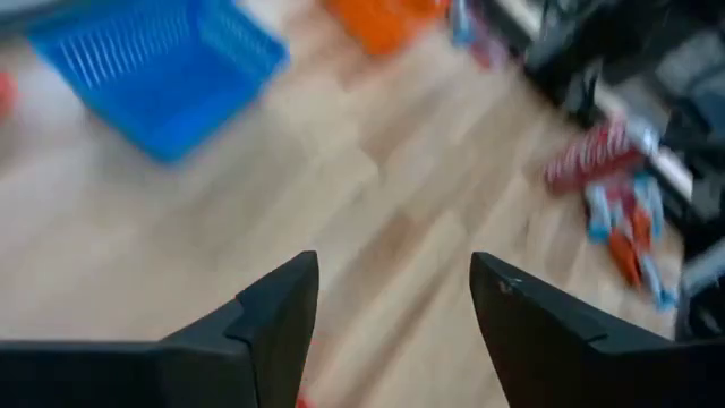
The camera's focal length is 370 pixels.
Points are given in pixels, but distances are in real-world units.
Find the distance between the spot at pixel 271,290 and the spot at pixel 574,306.
Approx. 0.061 metres
Find the distance between the spot at pixel 324,232 and the spot at pixel 165,60.
Approx. 0.217 metres
Find the distance between the spot at pixel 522,96 and the spot at pixel 666,277.
Approx. 0.356 metres
Depth of the spot at pixel 271,290 from the viewer?
Approx. 0.078 metres
Compared to the spot at pixel 574,306, how much farther from the lens is the spot at pixel 522,96?
Approx. 0.512 metres
So how far away from us is the spot at pixel 324,232 in this picture?
Approx. 0.343 metres
Checking: how far is the spot at pixel 666,277 from my camera right now?
Approx. 0.560 metres
What's the depth to the spot at pixel 165,60?
Approx. 0.337 metres
